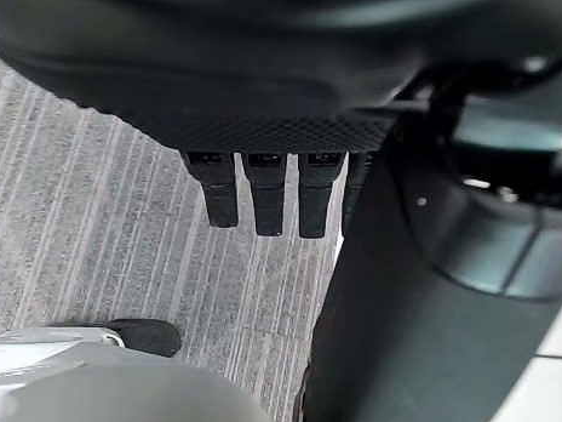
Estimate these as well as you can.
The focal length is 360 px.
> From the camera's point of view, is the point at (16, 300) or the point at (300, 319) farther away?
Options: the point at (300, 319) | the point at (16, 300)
the point at (300, 319)
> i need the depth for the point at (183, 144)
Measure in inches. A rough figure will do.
4 inches
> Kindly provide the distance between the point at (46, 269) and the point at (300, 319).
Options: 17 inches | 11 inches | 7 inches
17 inches
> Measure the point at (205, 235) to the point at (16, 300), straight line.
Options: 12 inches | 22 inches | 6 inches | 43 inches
12 inches
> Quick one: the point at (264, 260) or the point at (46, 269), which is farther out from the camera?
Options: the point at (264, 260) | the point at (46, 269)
the point at (264, 260)
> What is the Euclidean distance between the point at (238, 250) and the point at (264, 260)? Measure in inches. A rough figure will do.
2 inches
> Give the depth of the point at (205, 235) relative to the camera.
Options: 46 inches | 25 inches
25 inches
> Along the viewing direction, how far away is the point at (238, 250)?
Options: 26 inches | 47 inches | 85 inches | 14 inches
26 inches
